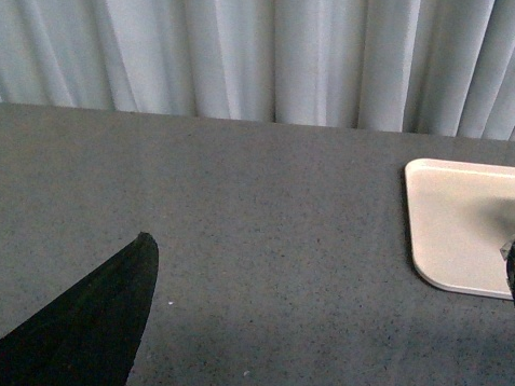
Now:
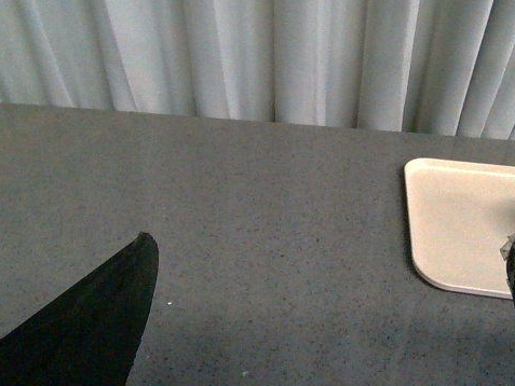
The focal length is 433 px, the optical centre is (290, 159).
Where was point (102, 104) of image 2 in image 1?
[102, 104]
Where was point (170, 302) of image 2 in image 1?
[171, 302]
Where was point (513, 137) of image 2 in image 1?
[513, 138]
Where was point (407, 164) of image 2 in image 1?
[408, 165]
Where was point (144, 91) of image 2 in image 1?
[144, 91]
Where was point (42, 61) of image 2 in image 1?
[43, 61]
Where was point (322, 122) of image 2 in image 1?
[323, 122]
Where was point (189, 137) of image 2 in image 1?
[190, 137]
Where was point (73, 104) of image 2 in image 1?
[74, 103]
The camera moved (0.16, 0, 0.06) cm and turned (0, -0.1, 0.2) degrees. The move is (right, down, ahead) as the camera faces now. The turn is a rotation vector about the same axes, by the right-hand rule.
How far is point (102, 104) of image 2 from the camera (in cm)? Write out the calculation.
In image 1: (102, 104)
Lens distortion: small
With the camera's turn undone = (102, 104) rotated by (0, 0.1, -0.2) degrees = (103, 105)
Disparity in x = 103 - 102 = 1 px, too small to triangulate
Depth by eye ≈ 71.4 cm
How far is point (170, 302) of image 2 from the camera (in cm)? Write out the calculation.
In image 1: (171, 302)
Lens distortion: small
With the camera's turn undone = (171, 302) rotated by (0, 0.1, -0.2) degrees = (172, 302)
Disparity in x = 172 - 170 = 2 px, too small to triangulate
Depth by eye ≈ 37.7 cm
